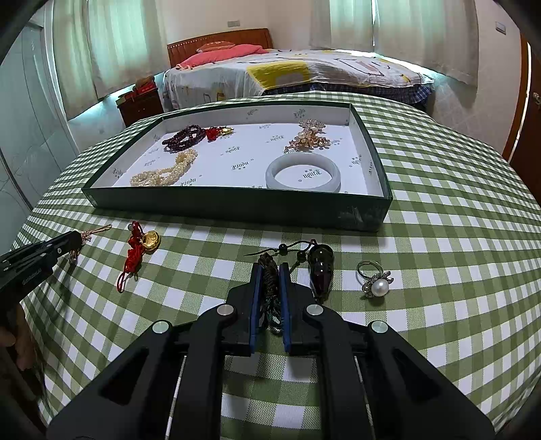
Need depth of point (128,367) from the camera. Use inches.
1.7 in, roughly.
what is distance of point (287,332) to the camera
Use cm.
Roughly 6.9 cm.
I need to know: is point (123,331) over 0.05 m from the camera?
yes
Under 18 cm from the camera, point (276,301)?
yes
